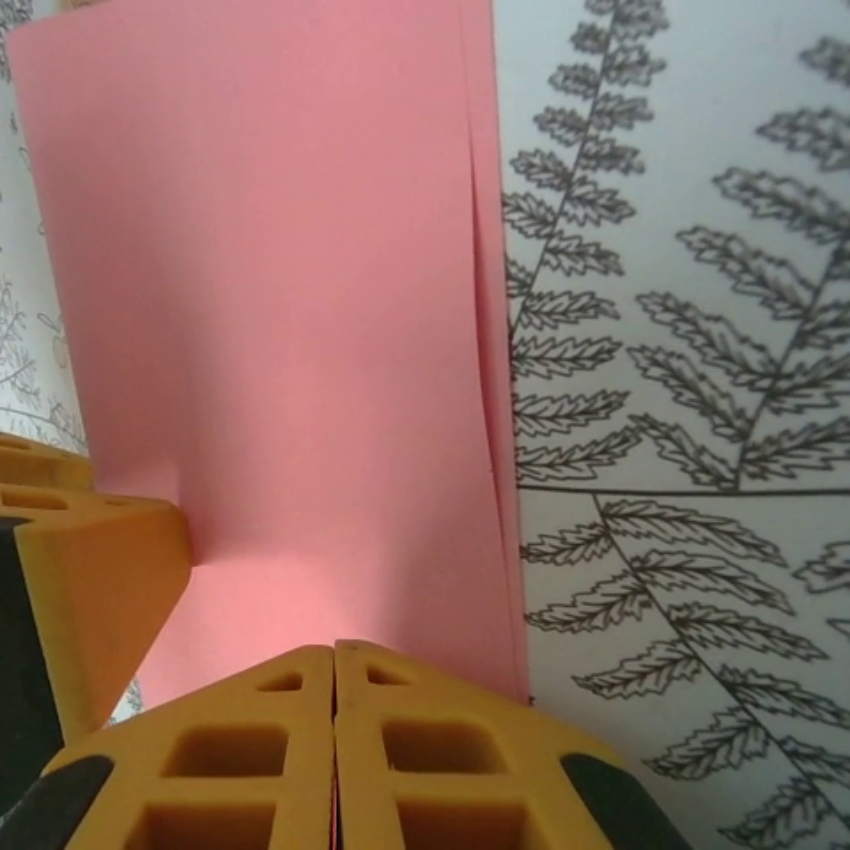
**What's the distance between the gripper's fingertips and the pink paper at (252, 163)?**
Looks like 6.9cm.

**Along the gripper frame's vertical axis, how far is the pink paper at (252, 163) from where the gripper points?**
Shift 6.2cm up.

